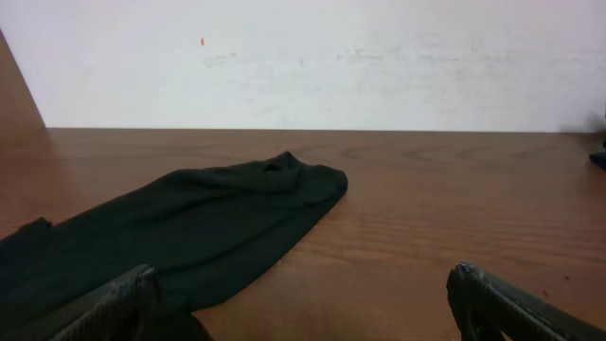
forward reach from the jaw tips to the black garment at (x=213, y=222): 22 centimeters
the black garment at (x=213, y=222) horizontal side vs hand: Left
